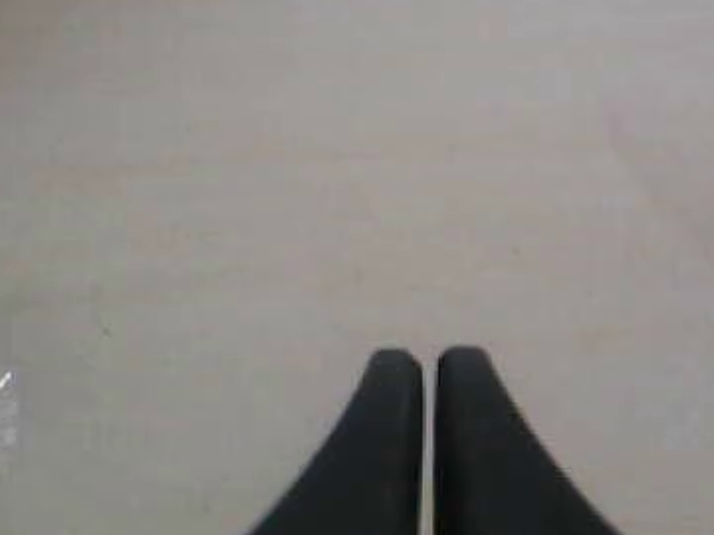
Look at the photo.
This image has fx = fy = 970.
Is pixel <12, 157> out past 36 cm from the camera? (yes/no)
yes
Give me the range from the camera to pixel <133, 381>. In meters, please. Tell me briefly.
Pixel <133, 381> appears at a camera distance of 0.366 m.
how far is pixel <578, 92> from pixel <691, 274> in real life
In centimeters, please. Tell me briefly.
The Euclidean distance from pixel <691, 274> to pixel <578, 92> measures 14.5 cm.
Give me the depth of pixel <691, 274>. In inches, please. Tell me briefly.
The depth of pixel <691, 274> is 14.9 in.
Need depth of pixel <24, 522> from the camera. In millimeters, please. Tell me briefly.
The range from the camera to pixel <24, 522> is 326 mm.
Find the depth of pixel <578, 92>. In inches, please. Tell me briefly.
From the viewpoint of this photo, pixel <578, 92> is 19.2 in away.
